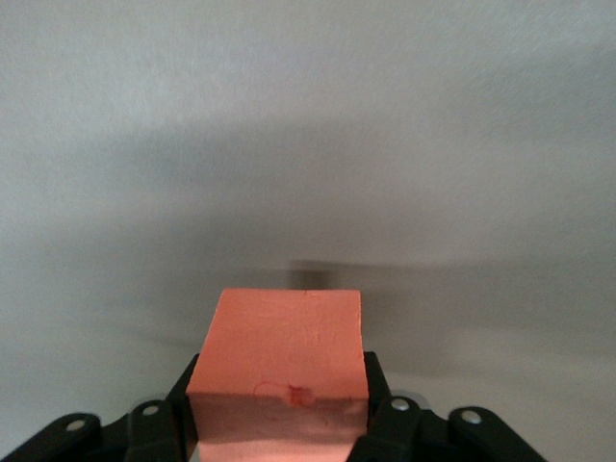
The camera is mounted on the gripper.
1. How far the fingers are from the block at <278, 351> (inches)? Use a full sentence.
Distance from the claw tips to the block at <278, 351> is estimated at 1.3 inches.
